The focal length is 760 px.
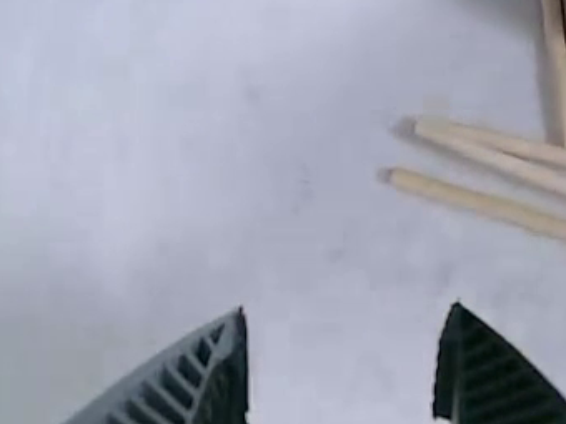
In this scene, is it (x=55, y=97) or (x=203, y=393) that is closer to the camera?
(x=203, y=393)

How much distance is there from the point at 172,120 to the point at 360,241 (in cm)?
6.0

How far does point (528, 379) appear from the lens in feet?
0.368

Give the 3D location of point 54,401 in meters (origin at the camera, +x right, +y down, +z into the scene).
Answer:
(-0.057, 0.047, 0.190)

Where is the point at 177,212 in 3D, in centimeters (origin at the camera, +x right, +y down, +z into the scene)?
(-2.8, 0.0, 19.9)

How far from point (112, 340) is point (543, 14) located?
14.5 cm

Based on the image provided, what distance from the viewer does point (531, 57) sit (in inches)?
8.09

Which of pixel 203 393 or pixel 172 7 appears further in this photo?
pixel 172 7

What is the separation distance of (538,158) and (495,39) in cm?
3.6

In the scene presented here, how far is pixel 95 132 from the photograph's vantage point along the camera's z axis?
0.204 metres

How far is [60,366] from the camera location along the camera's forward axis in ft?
0.628

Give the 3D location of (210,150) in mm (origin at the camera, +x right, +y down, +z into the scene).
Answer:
(-19, -17, 202)

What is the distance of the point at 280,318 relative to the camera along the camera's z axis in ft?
0.632

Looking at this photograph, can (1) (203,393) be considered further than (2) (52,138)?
No

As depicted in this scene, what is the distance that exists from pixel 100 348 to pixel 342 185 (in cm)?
7.4

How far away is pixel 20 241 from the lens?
19.8 centimetres

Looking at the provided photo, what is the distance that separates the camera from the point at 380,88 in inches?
8.05

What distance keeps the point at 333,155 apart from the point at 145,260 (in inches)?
2.23

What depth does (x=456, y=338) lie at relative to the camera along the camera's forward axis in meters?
0.124

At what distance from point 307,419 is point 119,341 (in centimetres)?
5.1

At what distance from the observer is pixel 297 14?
210 mm
